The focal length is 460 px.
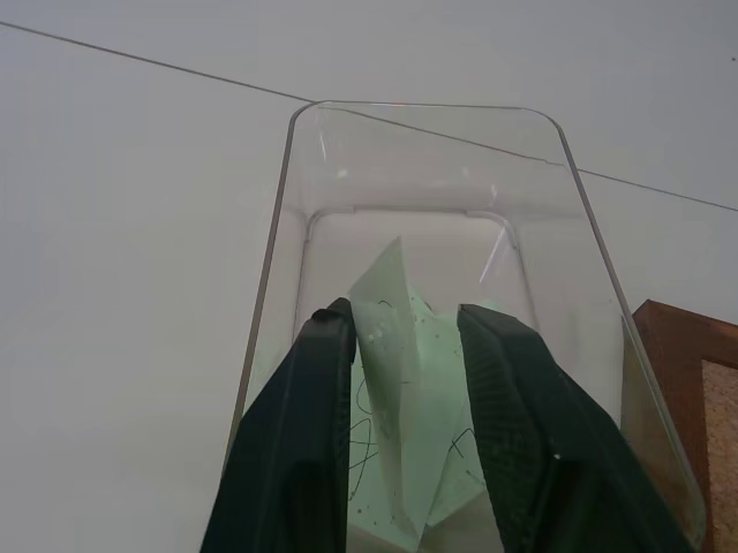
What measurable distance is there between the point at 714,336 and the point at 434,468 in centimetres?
13.5

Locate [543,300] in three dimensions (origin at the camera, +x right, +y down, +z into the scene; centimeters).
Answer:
(7.6, 0.8, 19.7)

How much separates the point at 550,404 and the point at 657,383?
0.429ft

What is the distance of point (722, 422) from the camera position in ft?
0.514

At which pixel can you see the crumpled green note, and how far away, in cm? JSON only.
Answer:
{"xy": [398, 345], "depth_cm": 9.1}

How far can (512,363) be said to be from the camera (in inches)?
2.74

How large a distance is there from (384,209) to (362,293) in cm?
12.9

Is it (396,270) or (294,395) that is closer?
(294,395)

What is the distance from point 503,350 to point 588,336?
131 millimetres

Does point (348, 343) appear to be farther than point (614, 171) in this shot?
No

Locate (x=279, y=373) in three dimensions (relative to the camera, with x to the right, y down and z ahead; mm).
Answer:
(-13, 14, 70)

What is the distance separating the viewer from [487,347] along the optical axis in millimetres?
77

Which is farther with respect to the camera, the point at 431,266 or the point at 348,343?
the point at 431,266

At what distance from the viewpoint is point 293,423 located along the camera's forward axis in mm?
62

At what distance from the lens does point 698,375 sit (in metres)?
0.166

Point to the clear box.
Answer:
[346, 150]

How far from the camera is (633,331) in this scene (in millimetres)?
174

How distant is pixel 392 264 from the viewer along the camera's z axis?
10.6 centimetres

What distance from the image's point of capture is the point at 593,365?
0.574ft
